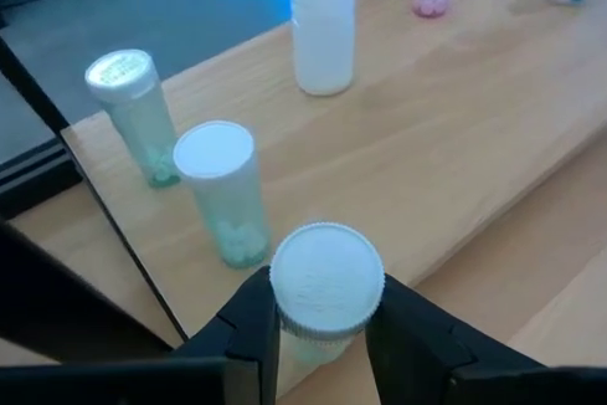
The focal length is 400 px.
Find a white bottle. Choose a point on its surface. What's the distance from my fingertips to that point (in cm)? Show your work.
Where the fingertips would meet: at (326, 293), depth: about 11.0 cm
White bottle: at (324, 41), depth: about 21.2 cm
Ahead = object depth - fingertip depth = 21.2 - 11.0 = 10.2 cm
Right of the fingertips: about 0.9 cm
Down from the fingertips: about -11.6 cm
Total distance = sqrt(ahead^2 + right^2 + down^2) = sqrt(10.2^2 + 0.9^2 + (-11.6)^2) = 15.5 cm
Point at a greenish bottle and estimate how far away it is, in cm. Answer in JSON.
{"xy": [320, 295], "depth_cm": 9.1}
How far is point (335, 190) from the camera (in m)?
0.194
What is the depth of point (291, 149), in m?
0.212
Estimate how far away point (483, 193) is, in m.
0.187
